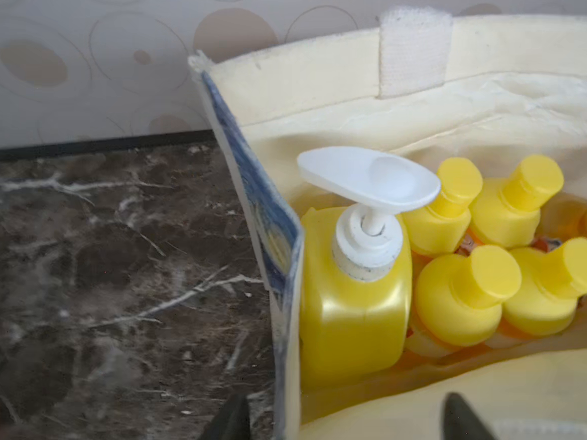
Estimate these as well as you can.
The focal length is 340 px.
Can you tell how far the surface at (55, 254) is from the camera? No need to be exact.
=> 43 cm
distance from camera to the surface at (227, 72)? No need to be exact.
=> 15 cm
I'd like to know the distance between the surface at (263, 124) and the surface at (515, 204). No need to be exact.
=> 16 cm
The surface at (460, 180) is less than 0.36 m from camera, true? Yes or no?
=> Yes
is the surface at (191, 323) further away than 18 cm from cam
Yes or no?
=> Yes
